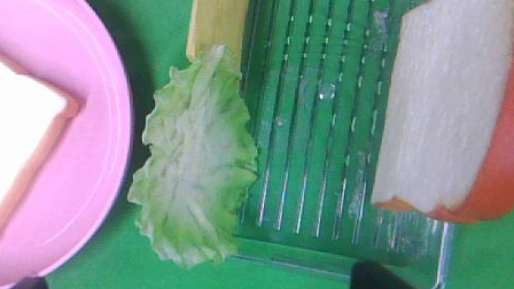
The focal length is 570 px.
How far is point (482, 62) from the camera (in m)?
0.207
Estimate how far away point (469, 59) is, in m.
0.219
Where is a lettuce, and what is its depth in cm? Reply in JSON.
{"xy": [191, 188], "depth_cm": 28.5}
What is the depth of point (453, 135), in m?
0.221
